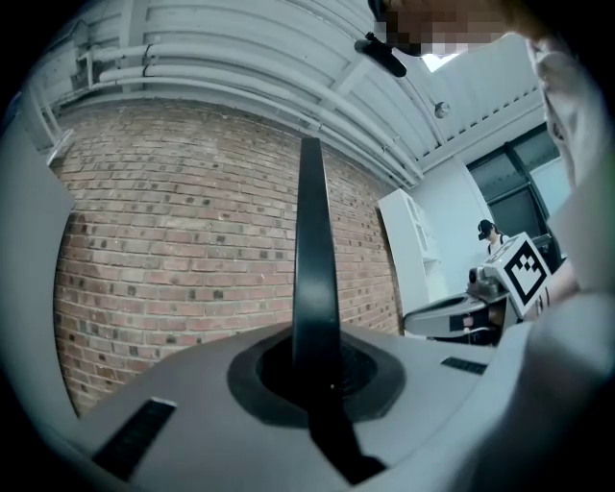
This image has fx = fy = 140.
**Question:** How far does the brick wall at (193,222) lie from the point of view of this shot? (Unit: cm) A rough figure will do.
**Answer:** 54 cm.

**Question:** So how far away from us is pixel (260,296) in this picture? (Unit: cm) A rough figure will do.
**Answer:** 61 cm.

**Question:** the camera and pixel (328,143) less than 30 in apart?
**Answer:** No.

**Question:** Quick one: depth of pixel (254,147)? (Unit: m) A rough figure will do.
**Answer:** 0.83 m.

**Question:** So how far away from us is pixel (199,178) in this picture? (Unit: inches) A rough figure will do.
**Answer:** 24 in.

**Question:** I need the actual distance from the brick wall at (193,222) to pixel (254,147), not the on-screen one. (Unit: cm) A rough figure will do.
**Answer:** 65 cm.

